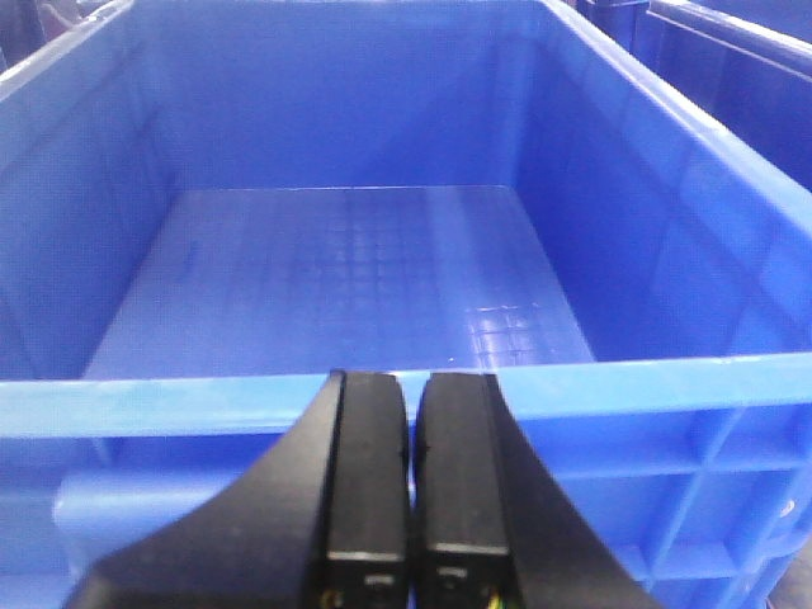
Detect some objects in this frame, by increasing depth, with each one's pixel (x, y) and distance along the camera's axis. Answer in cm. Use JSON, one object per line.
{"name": "blue plastic bin", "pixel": [755, 79], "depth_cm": 41.0}
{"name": "blue plastic bin", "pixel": [209, 209], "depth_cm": 51.6}

